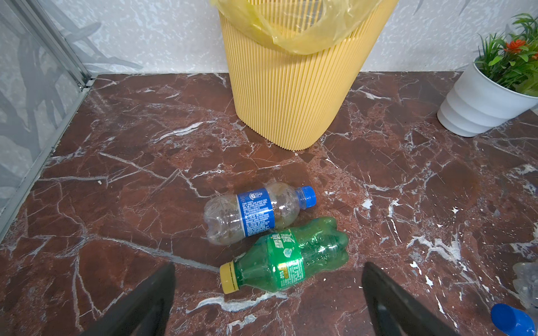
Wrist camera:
Tell me how long the green bottle is, end to end. Measure in cm. Answer in JSON.
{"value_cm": 15.7}
I'd like the distance from the camera to the yellow ribbed bin. Measure in cm. Answer in JSON.
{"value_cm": 26.3}
Which has the larger distance to the camera, the flower pot near [479, 104] or the green bottle? Answer in JSON.
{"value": "flower pot"}
